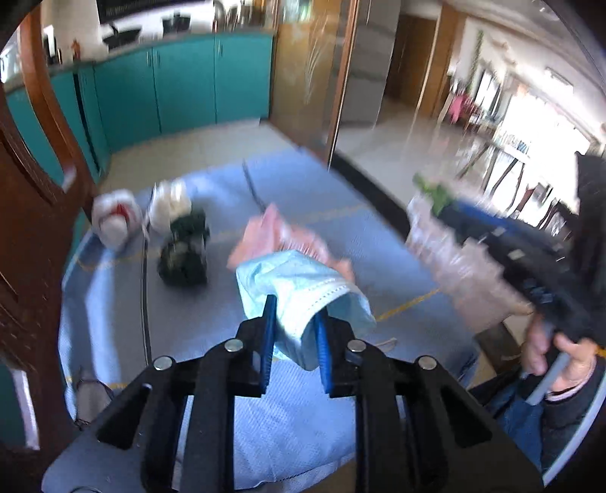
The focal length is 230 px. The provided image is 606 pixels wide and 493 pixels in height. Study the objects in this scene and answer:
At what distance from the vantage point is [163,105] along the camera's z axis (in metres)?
1.189

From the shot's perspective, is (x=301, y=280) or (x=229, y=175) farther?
(x=229, y=175)

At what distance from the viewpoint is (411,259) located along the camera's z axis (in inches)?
10.73

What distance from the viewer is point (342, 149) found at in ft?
4.897

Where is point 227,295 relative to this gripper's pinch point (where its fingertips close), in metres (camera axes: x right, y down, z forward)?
(-0.067, 0.017, 0.095)

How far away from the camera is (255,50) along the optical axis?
47.04 inches

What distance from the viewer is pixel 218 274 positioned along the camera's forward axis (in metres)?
0.241

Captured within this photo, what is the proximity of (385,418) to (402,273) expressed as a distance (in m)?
0.240

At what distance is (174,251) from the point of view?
203mm

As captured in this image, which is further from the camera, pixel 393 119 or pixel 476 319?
pixel 393 119

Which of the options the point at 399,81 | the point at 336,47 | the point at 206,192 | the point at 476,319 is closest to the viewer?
the point at 476,319

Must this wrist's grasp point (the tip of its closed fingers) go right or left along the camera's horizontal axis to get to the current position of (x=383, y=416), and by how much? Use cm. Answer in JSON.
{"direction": "right", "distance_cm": 2.3}

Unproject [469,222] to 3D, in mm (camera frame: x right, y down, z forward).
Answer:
(126, -16, 131)

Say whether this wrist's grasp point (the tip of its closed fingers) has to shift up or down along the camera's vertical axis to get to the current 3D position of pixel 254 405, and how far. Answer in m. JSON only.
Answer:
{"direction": "down", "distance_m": 0.098}

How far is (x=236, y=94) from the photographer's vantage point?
139.8cm

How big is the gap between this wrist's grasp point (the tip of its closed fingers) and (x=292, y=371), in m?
0.090

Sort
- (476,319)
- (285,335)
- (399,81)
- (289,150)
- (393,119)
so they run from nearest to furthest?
(285,335) → (476,319) → (289,150) → (393,119) → (399,81)

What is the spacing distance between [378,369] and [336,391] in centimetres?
1.5

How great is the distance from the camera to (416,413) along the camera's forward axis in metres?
0.049

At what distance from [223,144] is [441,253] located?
1.473 m

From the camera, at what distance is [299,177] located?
1.214ft

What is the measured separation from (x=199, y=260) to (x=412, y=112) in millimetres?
4165

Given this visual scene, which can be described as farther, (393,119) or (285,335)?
(393,119)

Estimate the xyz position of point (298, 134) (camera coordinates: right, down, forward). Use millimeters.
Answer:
(33, -713, 1397)

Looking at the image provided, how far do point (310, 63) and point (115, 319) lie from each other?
141.5 cm

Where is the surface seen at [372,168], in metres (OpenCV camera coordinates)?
(0.502, -0.484, 1.361)

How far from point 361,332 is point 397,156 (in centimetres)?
178.8
